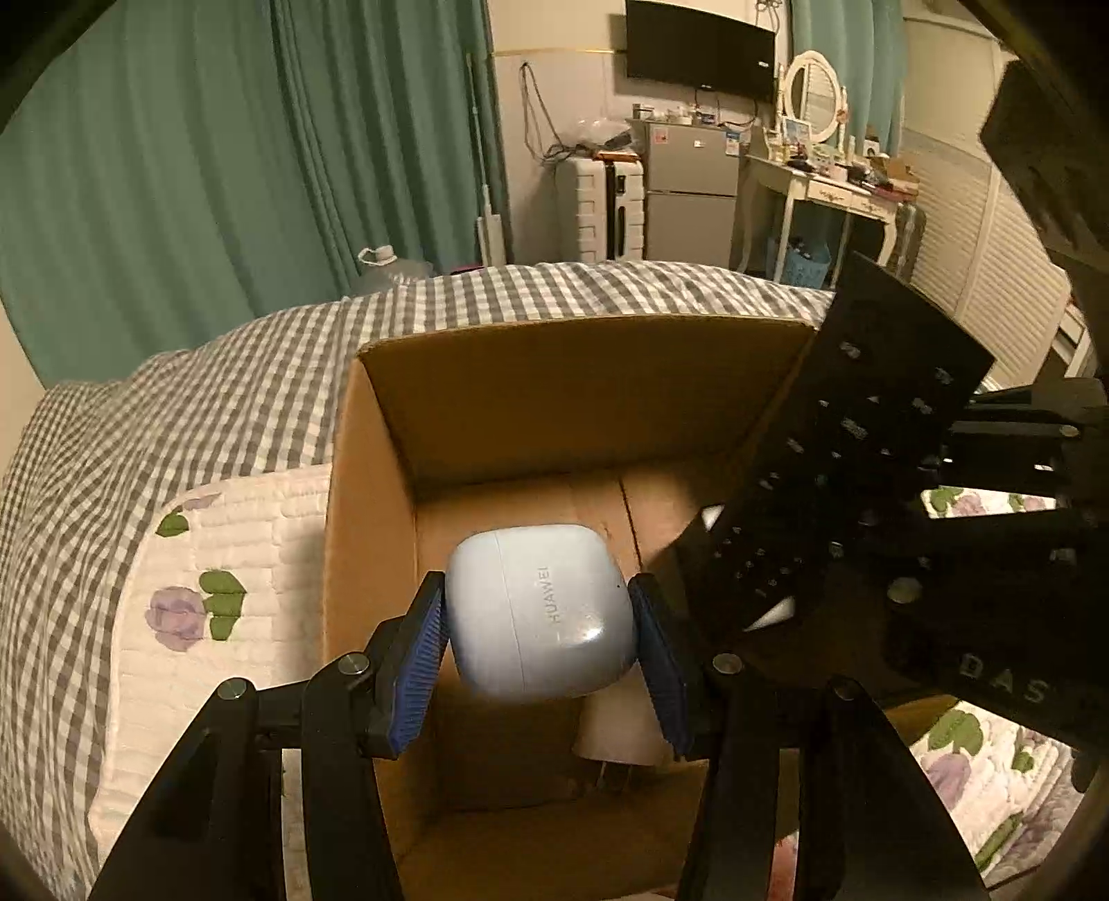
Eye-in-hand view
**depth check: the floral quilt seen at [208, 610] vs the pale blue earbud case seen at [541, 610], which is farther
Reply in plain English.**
Between the floral quilt seen at [208, 610] and the pale blue earbud case seen at [541, 610], the greater distance from the camera belongs to the floral quilt.

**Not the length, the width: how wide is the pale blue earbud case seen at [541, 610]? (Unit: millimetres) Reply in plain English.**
The pale blue earbud case seen at [541, 610] has a width of 46 millimetres.

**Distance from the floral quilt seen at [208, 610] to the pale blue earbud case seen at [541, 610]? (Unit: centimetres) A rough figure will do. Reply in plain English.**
Going straight from the pale blue earbud case seen at [541, 610] to the floral quilt seen at [208, 610] covers 22 centimetres.

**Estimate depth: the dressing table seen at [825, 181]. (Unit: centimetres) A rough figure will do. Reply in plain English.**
The z-distance from the camera to the dressing table seen at [825, 181] is 116 centimetres.

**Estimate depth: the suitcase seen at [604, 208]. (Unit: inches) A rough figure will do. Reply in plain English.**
Looking through the camera, the suitcase seen at [604, 208] is about 54 inches away.

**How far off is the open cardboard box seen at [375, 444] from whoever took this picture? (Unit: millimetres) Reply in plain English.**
The distance between the lens and the open cardboard box seen at [375, 444] is 161 millimetres.

